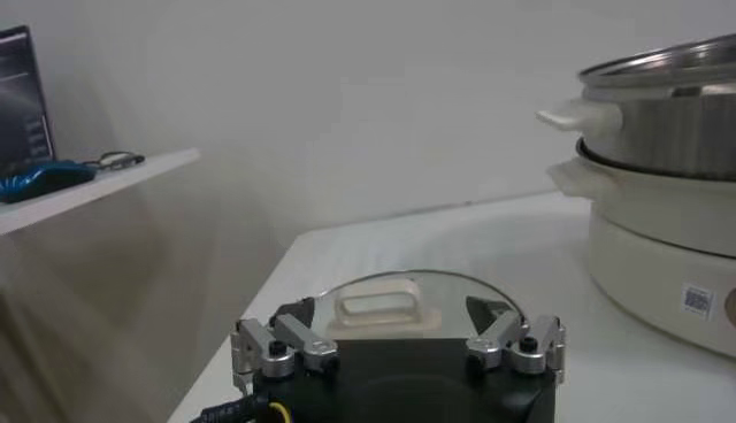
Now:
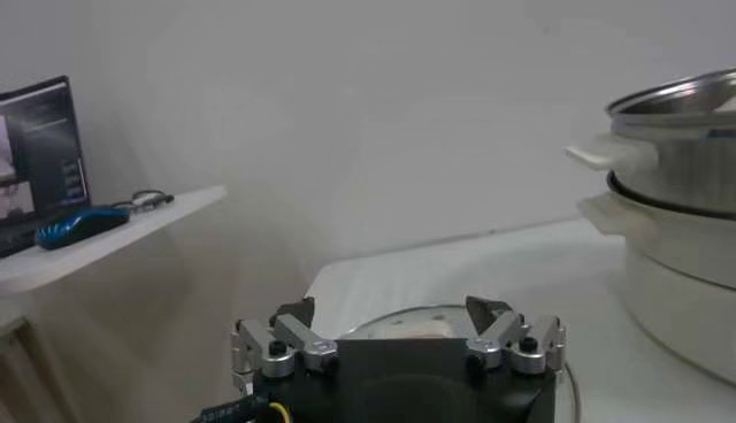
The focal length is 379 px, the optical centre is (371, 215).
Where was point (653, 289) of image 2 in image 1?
[614, 251]
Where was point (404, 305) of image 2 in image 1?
[377, 270]
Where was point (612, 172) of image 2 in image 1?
[581, 140]
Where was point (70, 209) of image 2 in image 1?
[32, 165]
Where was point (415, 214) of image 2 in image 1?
[393, 183]
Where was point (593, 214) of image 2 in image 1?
[561, 179]
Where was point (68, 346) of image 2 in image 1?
[38, 312]
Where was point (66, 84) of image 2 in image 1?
[26, 35]
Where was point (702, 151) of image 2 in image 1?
[663, 111]
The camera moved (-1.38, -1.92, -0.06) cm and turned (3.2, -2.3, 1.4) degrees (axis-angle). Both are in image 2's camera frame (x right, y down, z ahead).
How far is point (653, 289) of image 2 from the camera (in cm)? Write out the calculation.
Match in image 1: (614, 251)
Lens distortion: small
Corrected for the turn = (614, 251) rotated by (-3.2, 2.3, -1.4) degrees = (639, 267)
Parallax in y = 267 - 289 = -22 px
Pixels from centre = 267 - 215 = 52 px
Depth = (focal length * move down - pixels from centre * move ahead) / parallax = (379 * (-1.92) - 52 * (-0.06)) / (-22) = (-727.68 - (-3.12)) / (-22) = -724.56 / (-22) = 32.9 cm
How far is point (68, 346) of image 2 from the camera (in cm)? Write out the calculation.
Match in image 1: (38, 312)
Lens distortion: small
Corrected for the turn = (38, 312) rotated by (-3.2, 2.3, -1.4) degrees = (62, 339)
Parallax in y = 339 - 346 = -7 px, too small to triangulate
Estimated depth ≈ 96.3 cm
